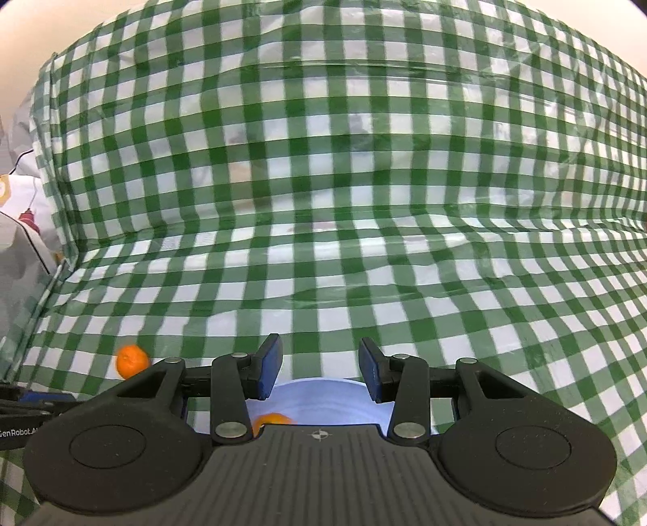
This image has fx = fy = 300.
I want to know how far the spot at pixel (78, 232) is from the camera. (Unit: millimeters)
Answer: 433 millimetres
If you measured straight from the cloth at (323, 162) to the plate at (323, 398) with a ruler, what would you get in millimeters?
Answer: 333 millimetres
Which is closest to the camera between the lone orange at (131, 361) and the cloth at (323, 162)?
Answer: the lone orange
